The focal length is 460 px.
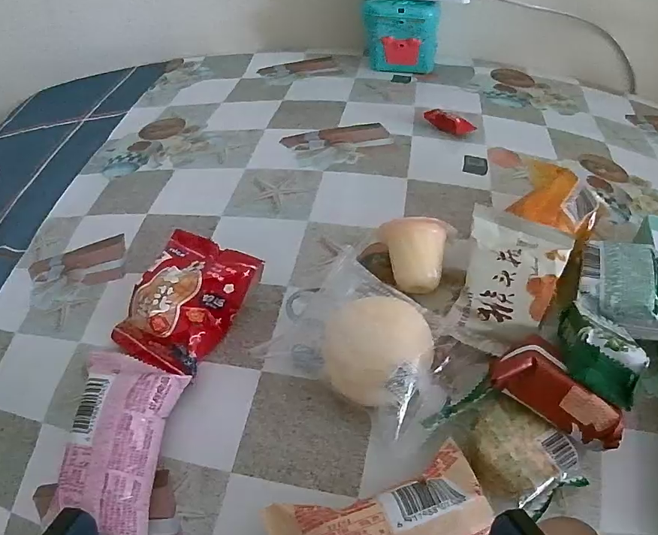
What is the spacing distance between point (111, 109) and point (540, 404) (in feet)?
1.800

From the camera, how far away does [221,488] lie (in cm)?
20.9

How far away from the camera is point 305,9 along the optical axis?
520mm

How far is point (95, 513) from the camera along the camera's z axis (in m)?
0.172

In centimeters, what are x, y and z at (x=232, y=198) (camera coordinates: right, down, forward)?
(-7.5, -5.6, 35.9)

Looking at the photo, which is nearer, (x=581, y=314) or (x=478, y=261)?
(x=581, y=314)

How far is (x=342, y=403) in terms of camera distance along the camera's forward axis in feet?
0.784

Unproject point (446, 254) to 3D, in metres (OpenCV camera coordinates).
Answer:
(0.079, -0.011, 0.306)

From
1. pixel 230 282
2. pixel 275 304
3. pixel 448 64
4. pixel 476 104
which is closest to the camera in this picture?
pixel 230 282

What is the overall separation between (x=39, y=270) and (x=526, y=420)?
367mm

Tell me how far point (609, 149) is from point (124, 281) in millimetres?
456

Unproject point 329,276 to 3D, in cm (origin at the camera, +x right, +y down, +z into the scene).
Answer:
(0.0, 0.6, 29.8)

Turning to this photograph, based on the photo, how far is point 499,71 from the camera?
0.499 m

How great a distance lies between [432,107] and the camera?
1.437ft

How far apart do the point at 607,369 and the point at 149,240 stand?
0.314m

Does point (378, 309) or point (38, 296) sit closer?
point (378, 309)

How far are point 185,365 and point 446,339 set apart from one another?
151mm

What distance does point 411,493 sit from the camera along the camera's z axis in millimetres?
173

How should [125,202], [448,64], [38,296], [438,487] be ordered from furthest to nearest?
[448,64] → [125,202] → [38,296] → [438,487]

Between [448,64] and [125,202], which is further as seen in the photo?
[448,64]

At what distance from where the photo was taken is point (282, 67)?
523 millimetres

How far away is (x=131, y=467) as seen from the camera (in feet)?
0.624

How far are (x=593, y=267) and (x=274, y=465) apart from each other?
227 mm
